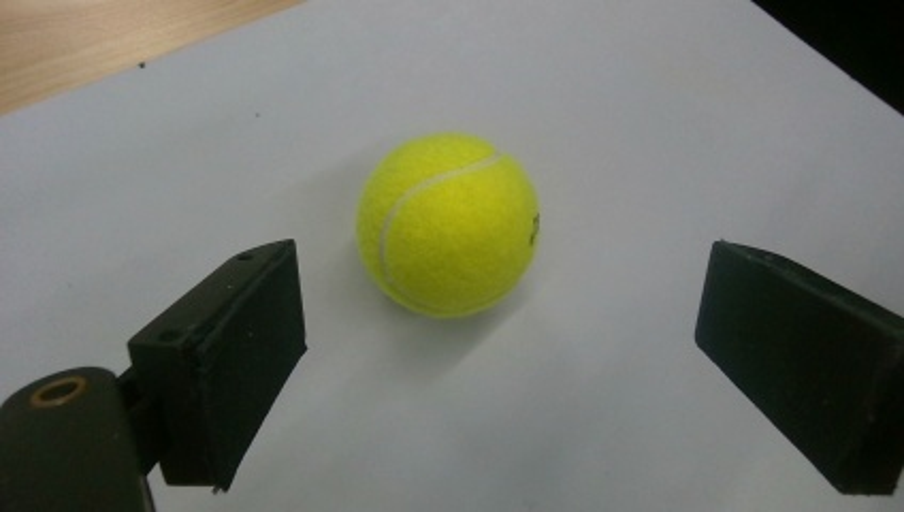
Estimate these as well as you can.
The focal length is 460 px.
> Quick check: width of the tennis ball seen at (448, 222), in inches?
Approx. 2.4 in
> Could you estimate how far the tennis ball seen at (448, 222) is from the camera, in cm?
Approx. 13.9 cm
